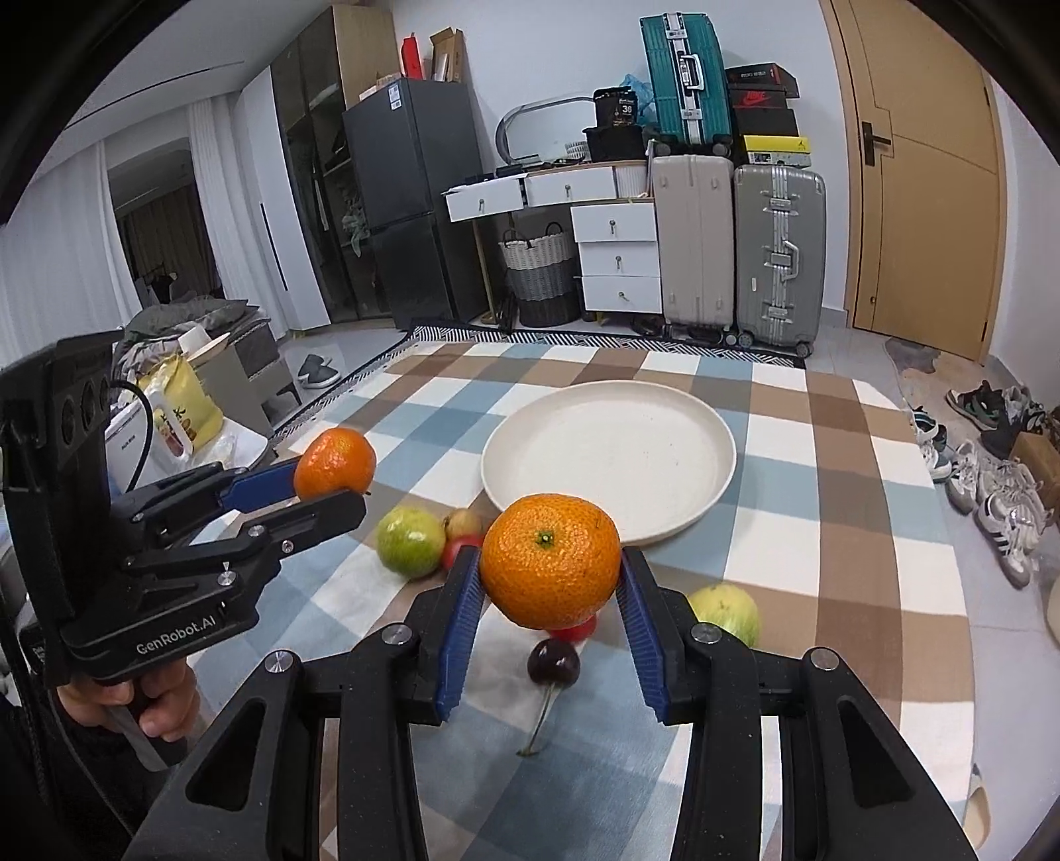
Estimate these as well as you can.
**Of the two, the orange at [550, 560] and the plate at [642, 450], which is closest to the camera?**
orange

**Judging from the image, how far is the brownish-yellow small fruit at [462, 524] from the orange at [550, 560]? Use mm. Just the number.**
176

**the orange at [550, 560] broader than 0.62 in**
Yes.

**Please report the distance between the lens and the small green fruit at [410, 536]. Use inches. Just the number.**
9.4

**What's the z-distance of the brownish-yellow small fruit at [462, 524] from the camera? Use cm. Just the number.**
26.6

